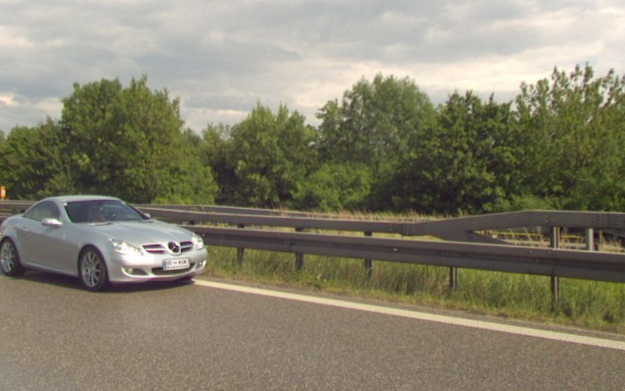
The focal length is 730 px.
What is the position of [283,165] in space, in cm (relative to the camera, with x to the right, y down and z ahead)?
(-196, -193, 4746)

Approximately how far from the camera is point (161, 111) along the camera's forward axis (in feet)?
191

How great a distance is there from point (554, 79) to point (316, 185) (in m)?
14.7

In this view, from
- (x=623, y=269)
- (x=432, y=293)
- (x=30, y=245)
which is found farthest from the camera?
(x=30, y=245)

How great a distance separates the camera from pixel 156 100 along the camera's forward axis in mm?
59418

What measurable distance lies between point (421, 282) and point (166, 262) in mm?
3523

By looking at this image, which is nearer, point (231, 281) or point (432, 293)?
point (432, 293)

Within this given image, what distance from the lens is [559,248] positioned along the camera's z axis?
30.1 ft

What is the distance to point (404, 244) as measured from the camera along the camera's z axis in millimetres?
9512

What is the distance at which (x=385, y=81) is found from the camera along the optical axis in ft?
156

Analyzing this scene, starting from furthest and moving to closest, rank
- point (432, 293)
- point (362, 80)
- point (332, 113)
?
point (332, 113), point (362, 80), point (432, 293)

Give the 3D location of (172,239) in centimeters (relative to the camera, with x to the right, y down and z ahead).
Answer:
(-209, 64, 1075)

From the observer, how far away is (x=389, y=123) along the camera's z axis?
4553cm

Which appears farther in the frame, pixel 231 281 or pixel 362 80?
pixel 362 80

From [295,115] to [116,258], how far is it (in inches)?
1486

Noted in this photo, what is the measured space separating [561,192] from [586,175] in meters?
1.51

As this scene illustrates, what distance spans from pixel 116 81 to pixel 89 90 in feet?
8.77

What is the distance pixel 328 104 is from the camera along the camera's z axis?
57.5 meters

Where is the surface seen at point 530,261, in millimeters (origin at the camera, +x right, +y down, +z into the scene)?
(2461, 722, 8466)

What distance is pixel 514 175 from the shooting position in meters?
36.2

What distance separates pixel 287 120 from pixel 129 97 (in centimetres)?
1997

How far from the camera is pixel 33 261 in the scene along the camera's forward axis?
1079 cm

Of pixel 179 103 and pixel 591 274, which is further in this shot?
pixel 179 103
